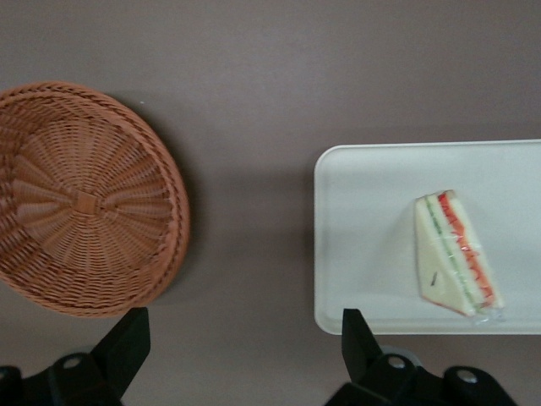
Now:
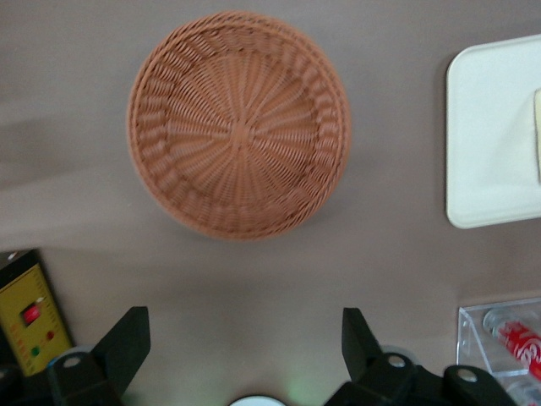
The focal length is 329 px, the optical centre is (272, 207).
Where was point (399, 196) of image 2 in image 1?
[265, 289]
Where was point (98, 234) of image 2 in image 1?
out of view
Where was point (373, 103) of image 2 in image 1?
[236, 188]
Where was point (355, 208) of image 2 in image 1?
[217, 294]
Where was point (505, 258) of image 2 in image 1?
hidden
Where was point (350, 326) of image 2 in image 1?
on the gripper
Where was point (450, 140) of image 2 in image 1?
[320, 239]
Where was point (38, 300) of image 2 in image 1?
out of view
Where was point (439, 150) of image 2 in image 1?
[309, 246]
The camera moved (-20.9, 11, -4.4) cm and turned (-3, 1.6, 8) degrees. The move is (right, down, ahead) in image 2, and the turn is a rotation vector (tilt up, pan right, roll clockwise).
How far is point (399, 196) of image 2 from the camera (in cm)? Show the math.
Same point in image 1: (265, 289)
Lens distortion: small
Without the rotation = (265, 289) rotated by (3, -1.6, -8) degrees = (266, 272)
Shift in x = 266 − 399 = -133 px
Pixels from centre = 266 − 272 = -6 px
Depth = (focal length × move right − pixels from centre × move ahead) / shift = (329 × (-20.9) − (-6) × (-4.4)) / (-133) = (-6876.1 − 26.4) / (-133) = -6902.5 / (-133) = 51.9 cm
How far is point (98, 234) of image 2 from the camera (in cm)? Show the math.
Same point in image 1: out of view, so can't triangulate
Depth by eye ≈ 53.1 cm
